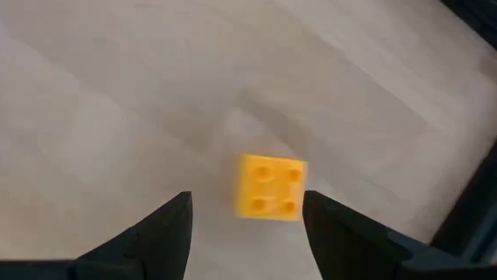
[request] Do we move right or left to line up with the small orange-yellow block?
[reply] right
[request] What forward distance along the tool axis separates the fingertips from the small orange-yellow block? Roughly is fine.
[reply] around 27 mm
